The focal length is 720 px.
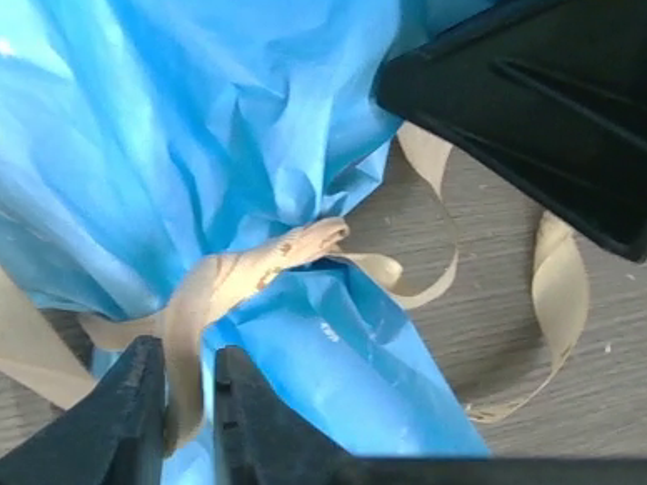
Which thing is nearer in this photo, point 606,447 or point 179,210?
point 179,210

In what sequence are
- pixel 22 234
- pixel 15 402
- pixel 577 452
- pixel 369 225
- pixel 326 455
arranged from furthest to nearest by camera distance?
pixel 577 452 > pixel 369 225 > pixel 15 402 > pixel 22 234 > pixel 326 455

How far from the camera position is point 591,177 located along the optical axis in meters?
0.18

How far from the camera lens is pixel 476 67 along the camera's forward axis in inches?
7.16

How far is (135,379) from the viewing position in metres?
0.11

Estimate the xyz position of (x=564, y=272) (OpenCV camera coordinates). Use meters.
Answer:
(0.096, 0.013, 0.314)

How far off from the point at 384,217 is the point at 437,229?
0.97 inches

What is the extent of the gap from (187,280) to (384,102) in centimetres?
7.9

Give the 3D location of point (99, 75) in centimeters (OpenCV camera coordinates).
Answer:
(-5.1, -3.8, 15.9)

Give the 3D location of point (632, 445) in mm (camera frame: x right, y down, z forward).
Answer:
(138, 93, 351)

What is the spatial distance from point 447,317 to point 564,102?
0.14 m

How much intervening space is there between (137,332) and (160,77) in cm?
6.1

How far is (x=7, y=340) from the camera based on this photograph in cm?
16.7

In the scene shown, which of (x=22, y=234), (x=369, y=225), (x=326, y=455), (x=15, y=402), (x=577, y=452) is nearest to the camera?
(x=326, y=455)

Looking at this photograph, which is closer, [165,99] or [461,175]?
[165,99]

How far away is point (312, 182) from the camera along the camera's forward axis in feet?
0.58

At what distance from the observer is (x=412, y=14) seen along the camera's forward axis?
0.19 meters

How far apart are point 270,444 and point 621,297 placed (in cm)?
28.8

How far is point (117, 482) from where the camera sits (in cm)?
7.4

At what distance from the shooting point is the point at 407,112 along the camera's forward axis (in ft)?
0.65

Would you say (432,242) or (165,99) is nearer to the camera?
(165,99)

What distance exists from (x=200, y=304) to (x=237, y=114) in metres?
0.05

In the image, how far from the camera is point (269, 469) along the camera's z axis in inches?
3.08
